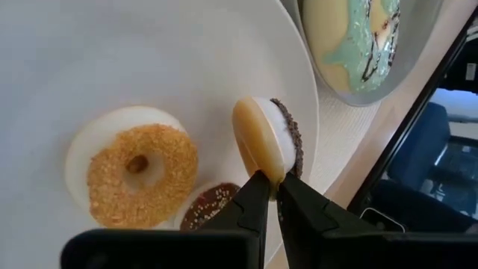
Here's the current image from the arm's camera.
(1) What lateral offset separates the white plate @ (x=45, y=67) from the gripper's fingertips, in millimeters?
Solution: 74 mm left
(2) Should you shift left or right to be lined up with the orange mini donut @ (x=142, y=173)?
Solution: left
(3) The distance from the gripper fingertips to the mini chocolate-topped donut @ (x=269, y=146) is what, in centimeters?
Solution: about 2.0 cm
